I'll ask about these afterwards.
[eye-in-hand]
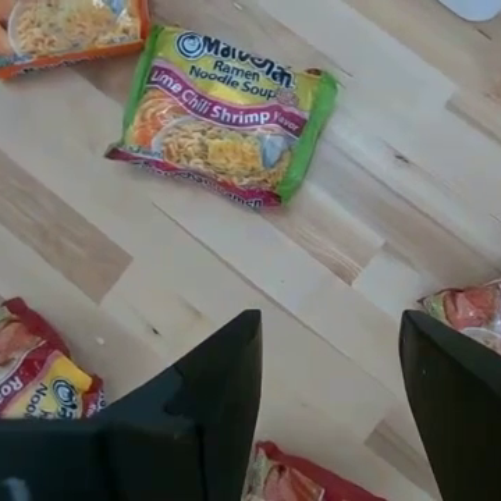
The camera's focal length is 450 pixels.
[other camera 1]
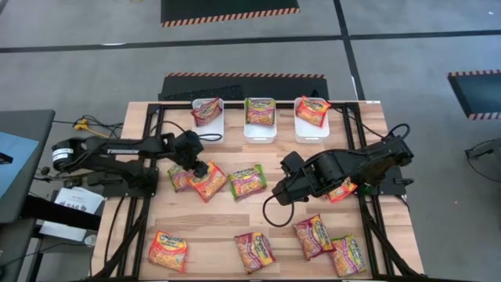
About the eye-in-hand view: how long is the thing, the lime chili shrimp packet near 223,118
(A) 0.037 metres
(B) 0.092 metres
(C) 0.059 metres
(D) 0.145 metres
(D)
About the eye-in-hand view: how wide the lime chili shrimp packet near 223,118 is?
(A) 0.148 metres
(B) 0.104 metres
(B)
